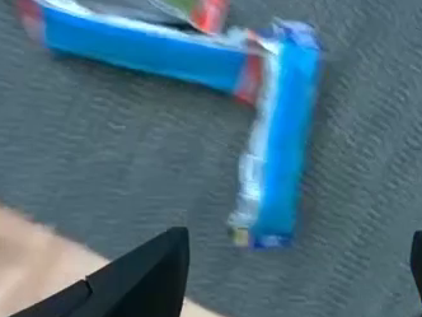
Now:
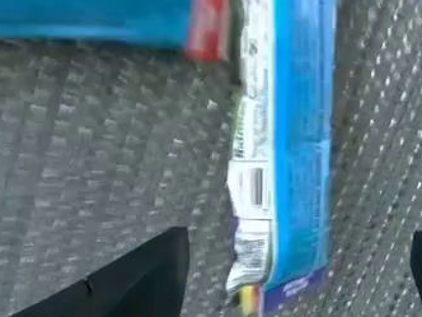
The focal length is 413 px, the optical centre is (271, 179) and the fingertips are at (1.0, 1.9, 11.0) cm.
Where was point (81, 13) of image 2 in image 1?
[185, 68]
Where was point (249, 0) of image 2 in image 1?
[270, 74]
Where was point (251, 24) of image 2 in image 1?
[268, 84]
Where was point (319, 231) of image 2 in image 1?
[292, 202]
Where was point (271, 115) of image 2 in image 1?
[270, 134]
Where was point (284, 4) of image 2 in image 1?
[286, 82]
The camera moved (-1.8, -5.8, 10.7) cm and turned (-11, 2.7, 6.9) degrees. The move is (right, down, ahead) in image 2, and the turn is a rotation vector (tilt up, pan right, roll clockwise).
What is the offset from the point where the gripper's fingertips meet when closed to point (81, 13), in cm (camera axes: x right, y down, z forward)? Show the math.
Same point in image 1: (185, 68)
Lens distortion: small
Without the rotation = (185, 68) rotated by (11, -2.7, -6.9) degrees = (139, -11)
Parallax in x = 139 - 81 = 58 px
Pixels from centre = 139 - 271 = -132 px
Depth = (focal length * move right - pixels from centre * move ahead) / parallax = (413 * (-1.8) - (-132) * 10.7) / 58 = (-743.4 - (-1412.4)) / 58 = 669 / 58 = 11.5 cm
Right of the camera = (x - centre x) * depth / focal length = (81 - 271) * 11.5 / 413 = -5.3 cm
Down from the camera = (y - centre y) * depth / focal length = (13 - 179) * 11.5 / 413 = -4.6 cm
From the fingertips = (right, down, depth) - fingertips = (-5.3, -4.6, 11.5) - (1.0, 1.9, 11.0) = (-6.3, -6.5, 0.5) cm
If I closed now, would that point be between the fingertips? no
